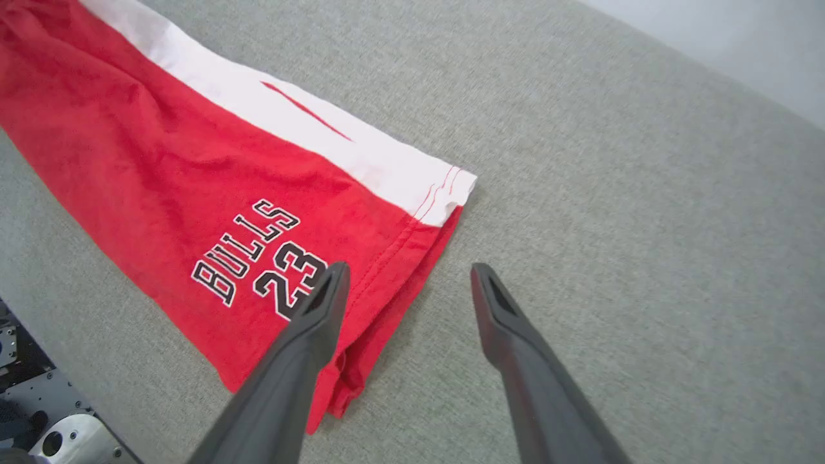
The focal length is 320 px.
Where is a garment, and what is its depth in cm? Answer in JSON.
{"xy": [193, 167], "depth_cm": 18.9}
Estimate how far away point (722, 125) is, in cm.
23.5
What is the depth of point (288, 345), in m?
0.073
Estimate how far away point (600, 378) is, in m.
0.162
